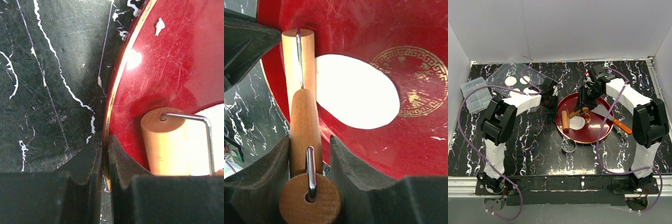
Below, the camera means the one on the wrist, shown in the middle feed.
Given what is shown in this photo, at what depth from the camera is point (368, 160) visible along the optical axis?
0.887 feet

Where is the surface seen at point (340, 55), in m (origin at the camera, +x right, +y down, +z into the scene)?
(0.004, -0.055, 0.199)

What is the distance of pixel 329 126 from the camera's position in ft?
0.873

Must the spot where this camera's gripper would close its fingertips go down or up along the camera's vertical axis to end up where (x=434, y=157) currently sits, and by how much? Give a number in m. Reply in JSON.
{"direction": "down", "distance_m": 0.028}

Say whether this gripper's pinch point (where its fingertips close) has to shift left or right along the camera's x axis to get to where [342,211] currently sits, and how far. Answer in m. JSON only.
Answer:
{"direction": "right", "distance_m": 0.027}

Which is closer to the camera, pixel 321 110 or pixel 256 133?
pixel 321 110

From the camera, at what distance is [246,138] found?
428 millimetres

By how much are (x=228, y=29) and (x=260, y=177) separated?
0.143 meters

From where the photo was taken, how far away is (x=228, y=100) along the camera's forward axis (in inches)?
14.54

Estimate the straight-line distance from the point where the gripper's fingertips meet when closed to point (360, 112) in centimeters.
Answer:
9.7

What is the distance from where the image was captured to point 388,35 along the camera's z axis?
16.9 centimetres

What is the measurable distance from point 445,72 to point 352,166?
0.122m

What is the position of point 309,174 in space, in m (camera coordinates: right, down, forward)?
(-0.013, 0.031, 0.099)

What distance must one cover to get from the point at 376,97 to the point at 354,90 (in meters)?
0.023

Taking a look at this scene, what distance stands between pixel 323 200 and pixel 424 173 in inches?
7.21

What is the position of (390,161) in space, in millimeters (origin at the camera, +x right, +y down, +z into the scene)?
(65, 60, 253)

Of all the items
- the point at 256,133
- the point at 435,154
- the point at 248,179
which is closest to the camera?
the point at 248,179

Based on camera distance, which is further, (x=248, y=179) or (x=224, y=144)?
(x=224, y=144)

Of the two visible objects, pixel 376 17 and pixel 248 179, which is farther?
pixel 376 17

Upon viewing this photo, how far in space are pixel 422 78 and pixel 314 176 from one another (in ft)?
0.424

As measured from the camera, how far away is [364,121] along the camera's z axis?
0.234 meters

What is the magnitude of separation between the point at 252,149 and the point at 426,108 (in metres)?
0.383

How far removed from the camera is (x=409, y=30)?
0.161 m

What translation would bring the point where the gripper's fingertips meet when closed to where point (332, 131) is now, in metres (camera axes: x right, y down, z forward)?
(0.020, 0.006, 0.114)

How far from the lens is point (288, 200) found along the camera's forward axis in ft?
0.295

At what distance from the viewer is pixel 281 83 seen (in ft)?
0.793

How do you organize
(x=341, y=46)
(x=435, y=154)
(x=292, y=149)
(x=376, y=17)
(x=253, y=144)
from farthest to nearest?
1. (x=253, y=144)
2. (x=435, y=154)
3. (x=341, y=46)
4. (x=376, y=17)
5. (x=292, y=149)
